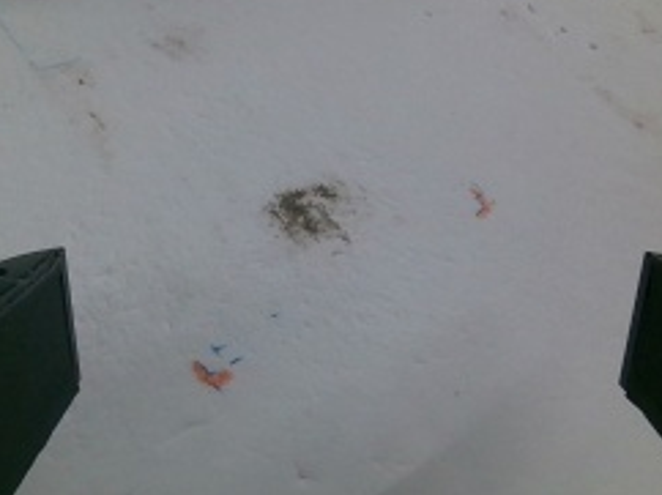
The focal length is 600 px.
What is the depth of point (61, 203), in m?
0.148
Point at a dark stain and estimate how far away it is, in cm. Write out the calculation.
Position in the image: (305, 209)
Endpoints: (272, 217), (338, 212)
Size in pixels = √((338 − 272)² + (217 − 212)²) = 66 px
True size ≈ 1.9 cm
Depth = focal length × true size ÷ size in pixels = 600 × 1.9 ÷ 66 = 17.3 cm
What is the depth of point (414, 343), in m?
0.149
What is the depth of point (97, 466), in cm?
11.7
